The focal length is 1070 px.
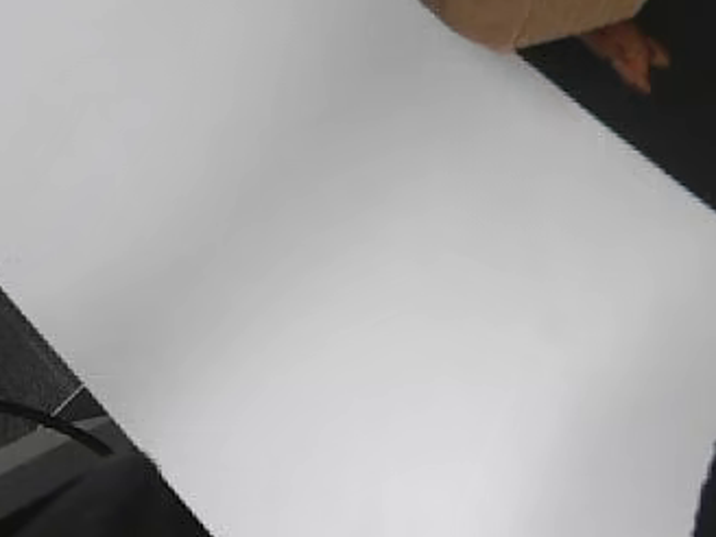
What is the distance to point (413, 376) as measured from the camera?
0.370m

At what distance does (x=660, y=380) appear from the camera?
0.345 meters

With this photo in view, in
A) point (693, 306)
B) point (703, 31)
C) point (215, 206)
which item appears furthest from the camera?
point (215, 206)

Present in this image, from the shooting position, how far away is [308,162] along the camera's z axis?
0.392 m

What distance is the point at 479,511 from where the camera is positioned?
357 millimetres

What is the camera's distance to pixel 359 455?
372 mm

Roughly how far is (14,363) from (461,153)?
3.761ft

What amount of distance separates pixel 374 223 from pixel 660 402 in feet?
0.384

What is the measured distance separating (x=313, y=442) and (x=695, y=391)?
0.434ft

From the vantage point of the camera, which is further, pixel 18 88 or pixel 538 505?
pixel 18 88

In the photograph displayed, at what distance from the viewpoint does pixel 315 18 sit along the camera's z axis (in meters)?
0.399

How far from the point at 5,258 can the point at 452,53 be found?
0.188 meters

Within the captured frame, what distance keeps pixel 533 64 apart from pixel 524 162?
33 millimetres

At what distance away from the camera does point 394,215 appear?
380 millimetres

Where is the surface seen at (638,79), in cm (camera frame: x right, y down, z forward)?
(8.3, -5.6, 31.5)

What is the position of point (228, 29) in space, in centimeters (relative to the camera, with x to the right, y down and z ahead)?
(-4.8, -8.9, 40.9)

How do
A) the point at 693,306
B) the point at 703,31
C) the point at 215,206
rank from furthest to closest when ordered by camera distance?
the point at 215,206 → the point at 693,306 → the point at 703,31

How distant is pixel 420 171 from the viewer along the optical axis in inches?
14.93

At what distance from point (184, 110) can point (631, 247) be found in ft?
0.571

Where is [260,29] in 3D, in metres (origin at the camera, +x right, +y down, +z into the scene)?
(-0.035, -0.088, 0.405)

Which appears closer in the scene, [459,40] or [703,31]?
[703,31]

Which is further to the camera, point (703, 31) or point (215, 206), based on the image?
point (215, 206)

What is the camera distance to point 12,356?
141.0 centimetres
